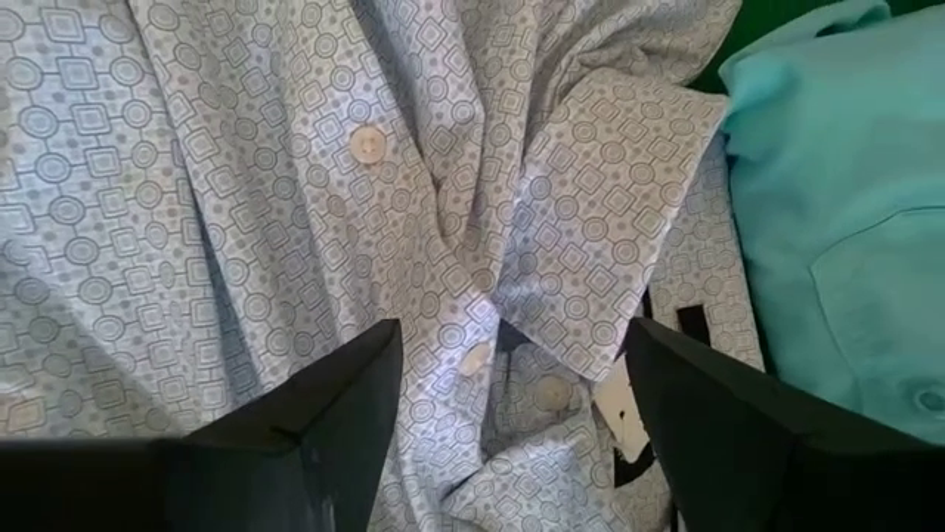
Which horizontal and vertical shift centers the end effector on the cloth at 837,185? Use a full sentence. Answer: Pointing the fingers straight at the cloth at 837,185 calls for a shift of 0.124 meters right and 0.023 meters up.
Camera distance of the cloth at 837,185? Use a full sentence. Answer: The estimated depth of the cloth at 837,185 from the camera is 0.174 meters.
